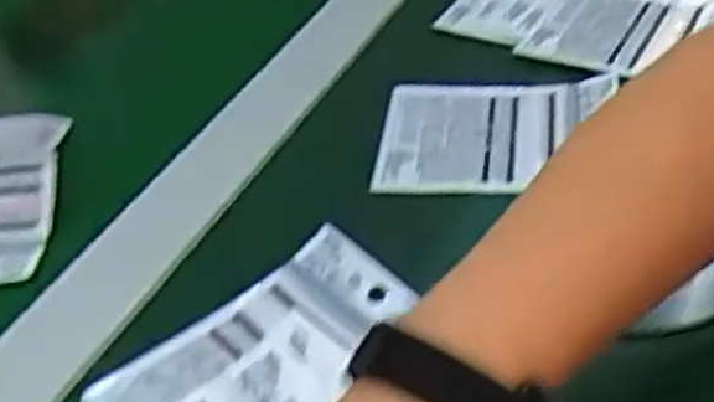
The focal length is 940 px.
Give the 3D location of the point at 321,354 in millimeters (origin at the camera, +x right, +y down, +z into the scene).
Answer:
(-15, 67, 415)

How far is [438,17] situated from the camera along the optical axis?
2.107 feet

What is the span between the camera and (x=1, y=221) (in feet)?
1.79

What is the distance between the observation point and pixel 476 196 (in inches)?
19.89

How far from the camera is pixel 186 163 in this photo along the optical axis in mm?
557

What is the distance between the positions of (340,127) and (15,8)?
16.95 inches

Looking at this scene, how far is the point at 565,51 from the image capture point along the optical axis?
0.59m

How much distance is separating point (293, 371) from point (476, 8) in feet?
1.10

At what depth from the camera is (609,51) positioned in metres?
0.59

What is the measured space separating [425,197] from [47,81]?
21.94 inches

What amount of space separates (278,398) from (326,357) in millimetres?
27

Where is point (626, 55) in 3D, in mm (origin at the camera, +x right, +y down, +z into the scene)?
(170, -92, 580)

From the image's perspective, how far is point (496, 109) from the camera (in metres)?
0.56

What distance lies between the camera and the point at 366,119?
0.57 metres

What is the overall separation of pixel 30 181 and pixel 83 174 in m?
0.04

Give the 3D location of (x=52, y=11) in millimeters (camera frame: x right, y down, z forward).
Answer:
(-260, -163, 878)

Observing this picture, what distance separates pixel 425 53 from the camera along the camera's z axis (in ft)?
2.02
